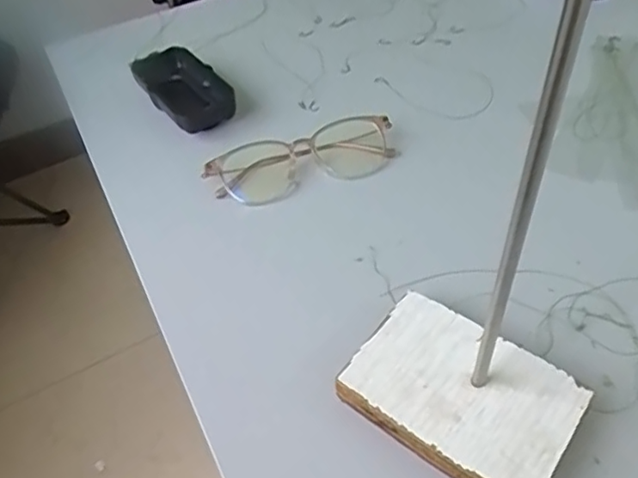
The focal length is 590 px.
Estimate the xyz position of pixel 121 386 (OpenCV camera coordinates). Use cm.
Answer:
(-38.7, 28.9, 116.6)

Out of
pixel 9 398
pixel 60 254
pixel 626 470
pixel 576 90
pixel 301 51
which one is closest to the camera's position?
pixel 626 470

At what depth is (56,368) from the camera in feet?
3.75

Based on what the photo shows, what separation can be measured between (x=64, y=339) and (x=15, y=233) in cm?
23.5

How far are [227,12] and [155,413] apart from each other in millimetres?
838

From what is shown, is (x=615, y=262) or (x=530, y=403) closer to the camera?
(x=530, y=403)

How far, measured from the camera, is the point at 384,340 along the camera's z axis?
11.67 inches

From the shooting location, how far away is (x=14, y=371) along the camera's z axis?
1.12m

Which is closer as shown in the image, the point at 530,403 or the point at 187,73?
the point at 530,403

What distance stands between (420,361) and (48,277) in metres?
1.13

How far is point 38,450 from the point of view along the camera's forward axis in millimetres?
1083

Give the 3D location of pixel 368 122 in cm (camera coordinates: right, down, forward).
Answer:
(3.5, -8.2, 42.0)

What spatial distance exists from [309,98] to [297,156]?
7.6 cm

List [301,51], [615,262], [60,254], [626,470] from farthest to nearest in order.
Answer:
[60,254], [301,51], [615,262], [626,470]

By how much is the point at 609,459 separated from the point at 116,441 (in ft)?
3.40

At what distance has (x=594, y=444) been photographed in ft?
0.89

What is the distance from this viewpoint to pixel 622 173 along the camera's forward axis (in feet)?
1.28

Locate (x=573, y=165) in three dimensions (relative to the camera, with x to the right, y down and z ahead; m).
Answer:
(0.167, -0.048, 0.390)

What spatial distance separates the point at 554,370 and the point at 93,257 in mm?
1173

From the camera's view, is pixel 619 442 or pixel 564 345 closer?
pixel 619 442

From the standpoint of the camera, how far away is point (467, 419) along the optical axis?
0.26 m

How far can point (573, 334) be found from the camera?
309 millimetres

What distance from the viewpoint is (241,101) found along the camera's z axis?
1.482 feet
